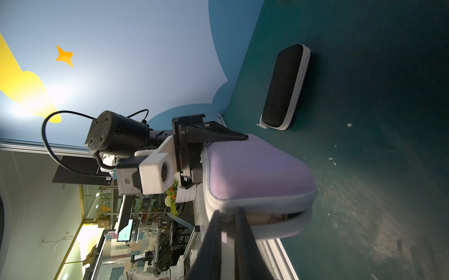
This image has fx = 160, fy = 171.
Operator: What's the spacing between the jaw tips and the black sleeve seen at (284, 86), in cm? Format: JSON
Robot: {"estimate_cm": 31.2}
